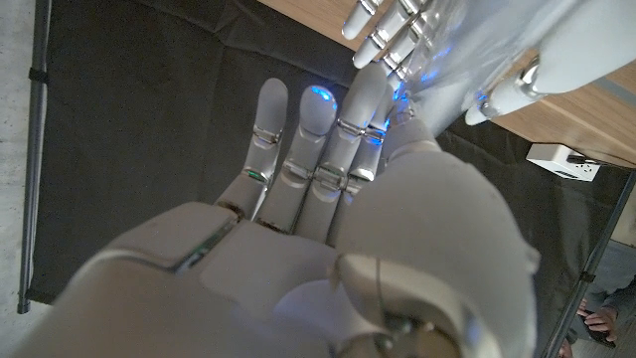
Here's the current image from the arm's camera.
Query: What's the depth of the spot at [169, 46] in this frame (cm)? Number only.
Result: 52.0
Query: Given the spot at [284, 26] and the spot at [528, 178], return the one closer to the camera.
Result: spot at [284, 26]
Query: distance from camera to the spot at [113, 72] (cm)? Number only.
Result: 52.7
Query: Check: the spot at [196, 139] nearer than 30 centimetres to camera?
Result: no
